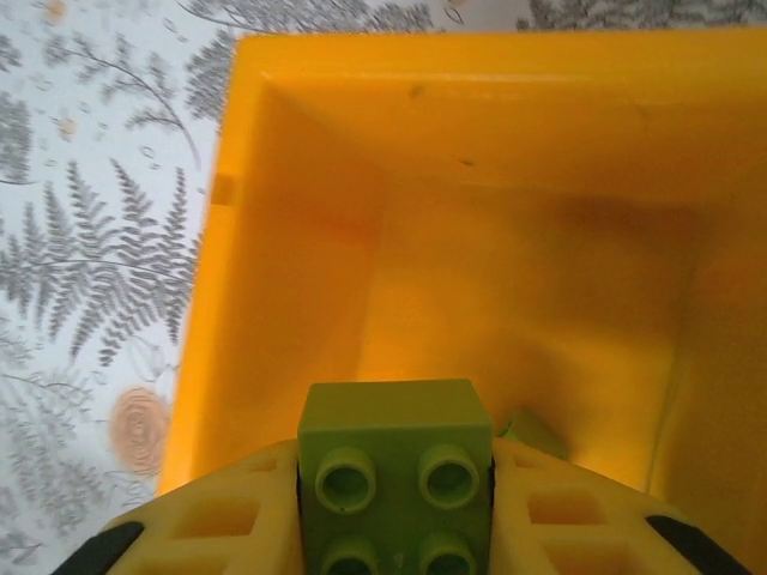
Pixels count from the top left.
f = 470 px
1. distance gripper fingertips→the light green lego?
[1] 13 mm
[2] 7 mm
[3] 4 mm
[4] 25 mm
4
